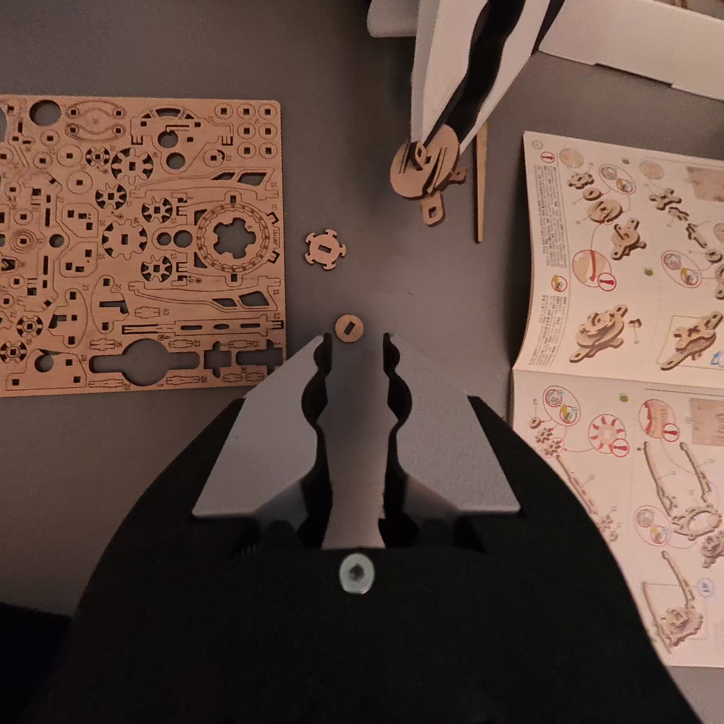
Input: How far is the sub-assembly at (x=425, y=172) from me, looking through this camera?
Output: 128 millimeters.
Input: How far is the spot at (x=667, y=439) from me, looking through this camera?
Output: 174 millimeters.
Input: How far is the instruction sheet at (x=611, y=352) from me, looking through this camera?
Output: 169 millimeters.
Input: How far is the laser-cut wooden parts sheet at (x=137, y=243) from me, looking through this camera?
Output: 165 millimeters.
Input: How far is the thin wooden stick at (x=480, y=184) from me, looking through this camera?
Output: 180 millimeters.
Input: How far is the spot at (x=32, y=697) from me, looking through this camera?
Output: 128 millimeters.
